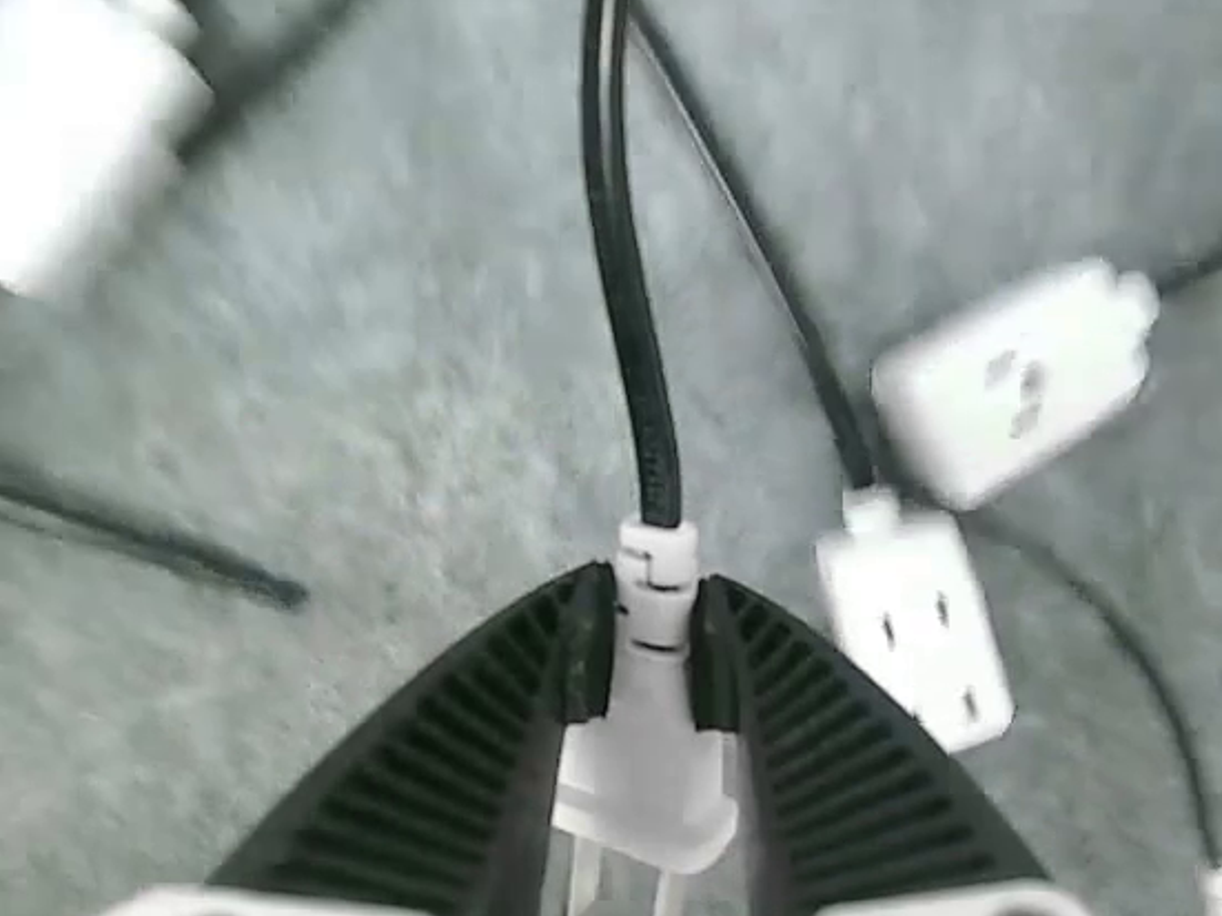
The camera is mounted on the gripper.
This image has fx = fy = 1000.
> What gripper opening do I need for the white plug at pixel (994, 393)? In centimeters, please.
about 3.3 cm
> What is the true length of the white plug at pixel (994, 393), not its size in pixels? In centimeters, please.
about 5.8 cm
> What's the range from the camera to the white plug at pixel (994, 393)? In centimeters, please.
about 19.7 cm
